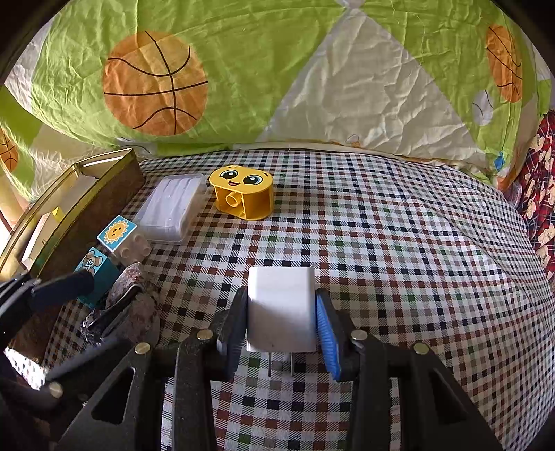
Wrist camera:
The sun block near (120, 236) is where the checked cloth near (399, 260) has to end up. Which way does it move, left or right?

left

Hey, can you tell me if the yellow smiley-face block near (243, 196) is wider than 3 cm? Write 1 for yes and 0 for no.

1

Keeping the yellow smiley-face block near (243, 196) where it is, which way must the sun block near (120, 236) be moved to reach it, right or left?

right

Could you check if the checked cloth near (399, 260) is to the left or right of the white plug adapter near (281, 309) in this image?

right

With the white plug adapter near (281, 309) as the fixed target, is the sun block near (120, 236) moved down or up in the image?

down

i need to know: does the white plug adapter near (281, 309) go farther from the camera or closer to the camera when it's moved to the checked cloth near (399, 260)?

farther

